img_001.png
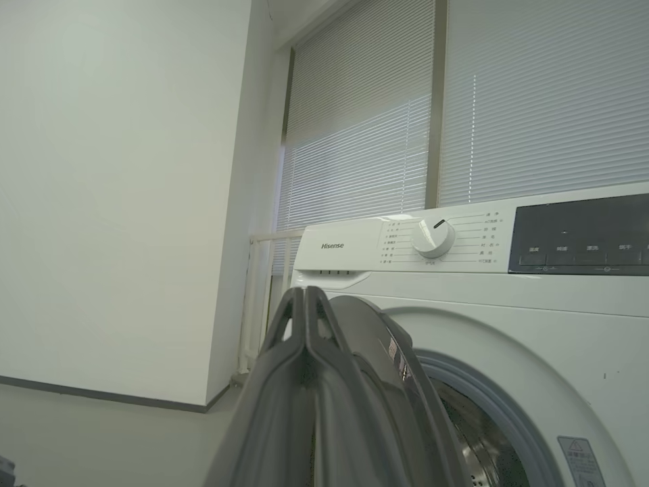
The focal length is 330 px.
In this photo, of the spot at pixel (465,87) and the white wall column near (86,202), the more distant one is the white wall column near (86,202).
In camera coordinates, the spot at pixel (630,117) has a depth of 0.9m.
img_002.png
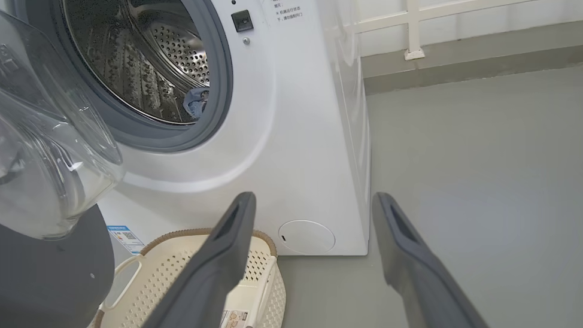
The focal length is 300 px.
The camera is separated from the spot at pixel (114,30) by 0.6m.
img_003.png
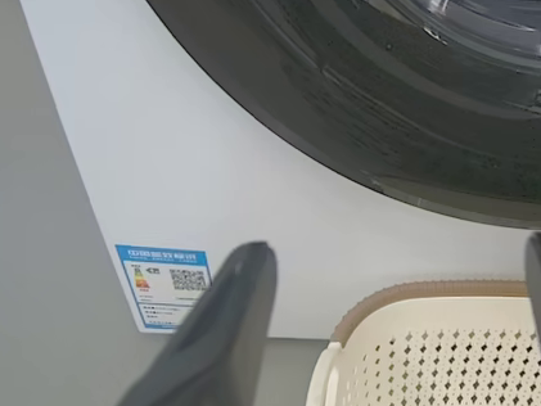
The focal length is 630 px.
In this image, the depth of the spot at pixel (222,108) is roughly 0.4m.
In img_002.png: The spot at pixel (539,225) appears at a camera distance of 0.5m.
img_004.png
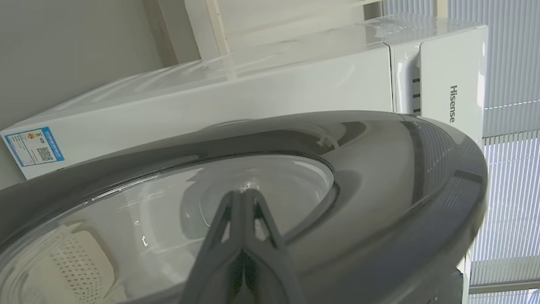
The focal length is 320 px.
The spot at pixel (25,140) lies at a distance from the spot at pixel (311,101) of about 0.5m.
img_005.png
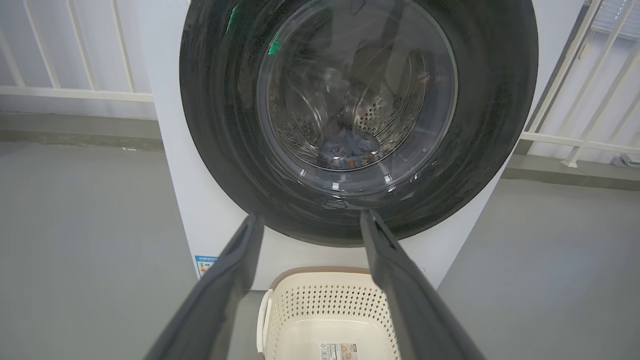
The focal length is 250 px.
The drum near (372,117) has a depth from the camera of 0.4m.
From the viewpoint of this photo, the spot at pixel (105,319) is 0.4m away.
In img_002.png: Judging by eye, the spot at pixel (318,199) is 0.5m from the camera.
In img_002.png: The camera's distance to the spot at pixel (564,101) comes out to 0.7m.
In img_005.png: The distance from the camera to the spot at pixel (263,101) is 0.3m.
